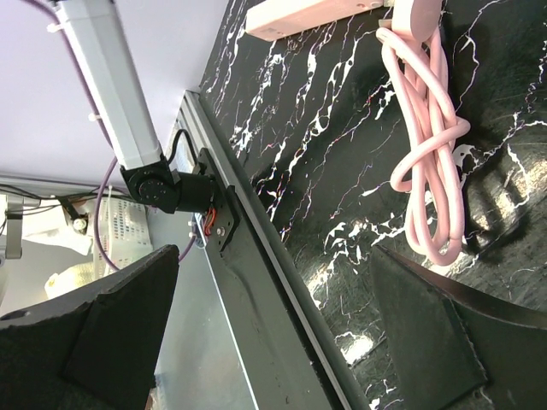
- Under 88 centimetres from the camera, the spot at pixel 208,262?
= yes
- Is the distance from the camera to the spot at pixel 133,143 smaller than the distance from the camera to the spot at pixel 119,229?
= yes
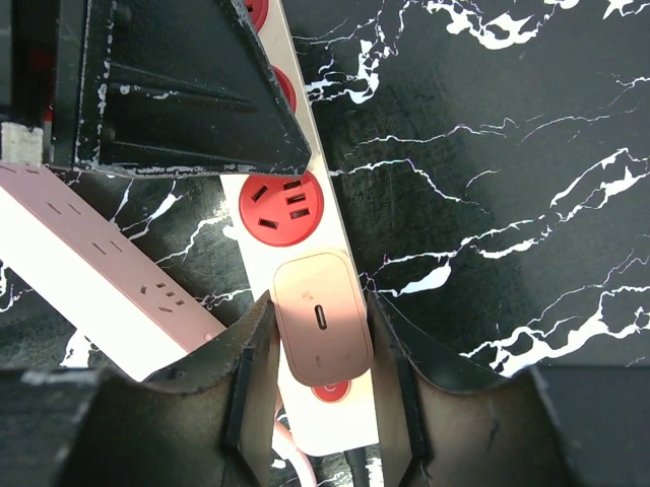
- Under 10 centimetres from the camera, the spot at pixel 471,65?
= no
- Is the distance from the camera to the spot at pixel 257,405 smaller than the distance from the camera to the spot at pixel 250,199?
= yes
